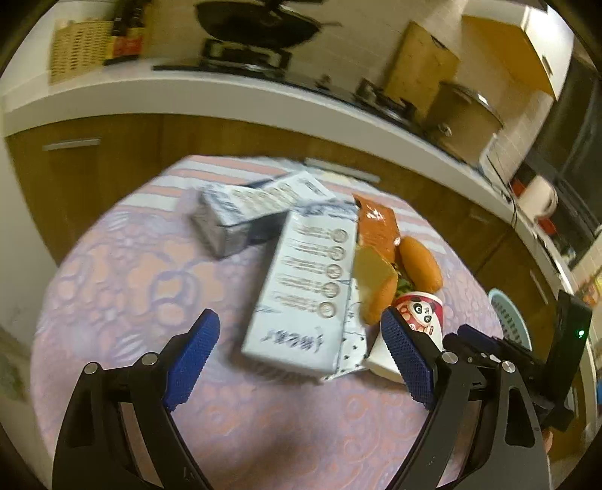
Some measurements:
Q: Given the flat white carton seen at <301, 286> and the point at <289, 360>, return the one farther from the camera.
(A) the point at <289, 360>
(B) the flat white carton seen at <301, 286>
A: (B) the flat white carton seen at <301, 286>
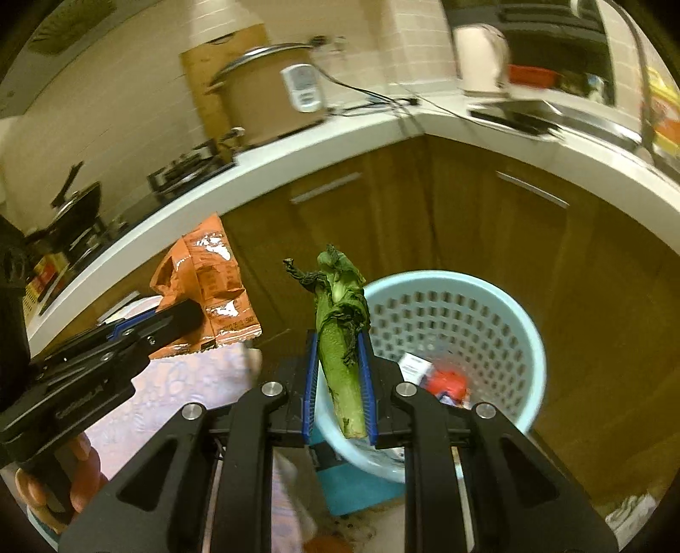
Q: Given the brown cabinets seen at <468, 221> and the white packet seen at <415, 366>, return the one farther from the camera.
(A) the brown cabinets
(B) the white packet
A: (A) the brown cabinets
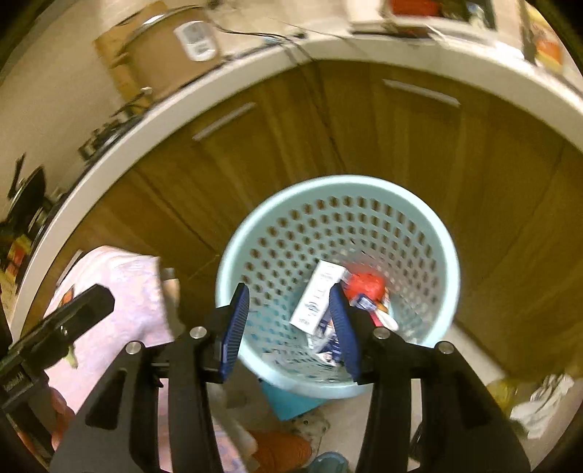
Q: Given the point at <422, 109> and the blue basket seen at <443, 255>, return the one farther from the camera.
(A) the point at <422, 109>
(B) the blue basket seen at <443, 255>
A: (A) the point at <422, 109>
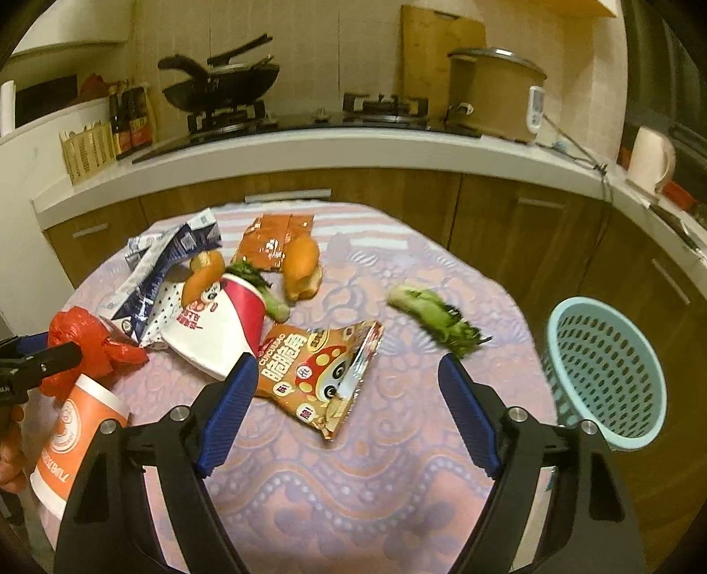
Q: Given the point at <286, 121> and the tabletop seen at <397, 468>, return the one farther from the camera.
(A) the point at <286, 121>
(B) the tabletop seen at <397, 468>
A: (A) the point at <286, 121>
